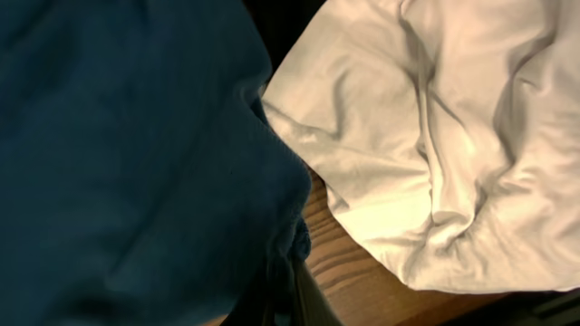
**Question:** How much distance separates the camera from the dark blue fabric @ (127,155), in inches?
**Answer:** 7.4

**Question:** Say the depth of the surface at (401,249). (in inches)
**Answer:** 9.3

**Question:** Distance between the surface at (33,311) and the dark blue fabric @ (127,155) please
(in inches)
**Answer:** 5.3

**Question:** Can you tell how far the surface at (491,53) is from the camera, in inches?
**Answer:** 7.3

**Question:** Guess how far the surface at (345,152) is from the lens. (in inches)
**Answer:** 8.6

